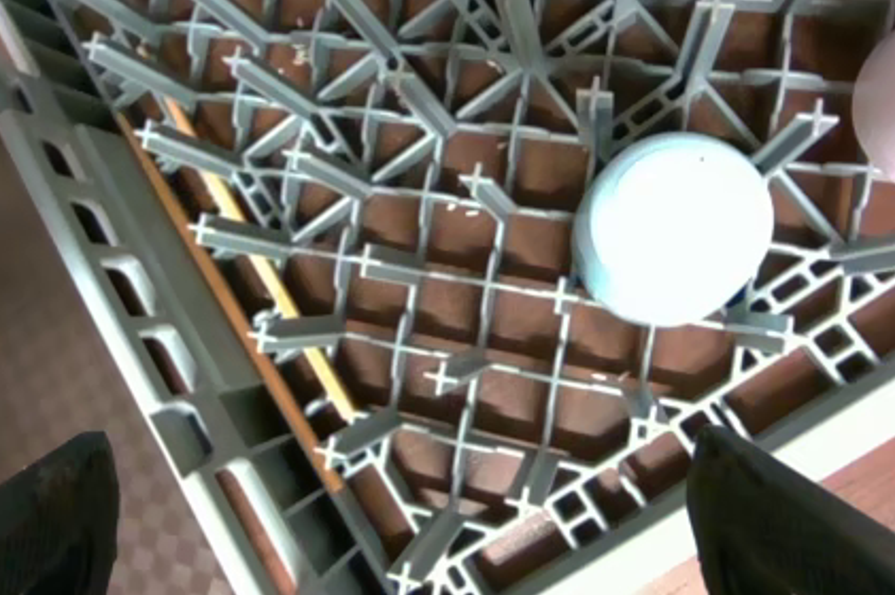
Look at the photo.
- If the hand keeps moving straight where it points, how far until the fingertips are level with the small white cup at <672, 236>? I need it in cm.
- ~13.1 cm
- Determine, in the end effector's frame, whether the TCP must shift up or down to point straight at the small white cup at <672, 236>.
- down
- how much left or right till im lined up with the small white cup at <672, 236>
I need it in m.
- right: 0.085 m
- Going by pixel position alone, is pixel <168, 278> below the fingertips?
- no
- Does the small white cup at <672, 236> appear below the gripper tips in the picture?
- no
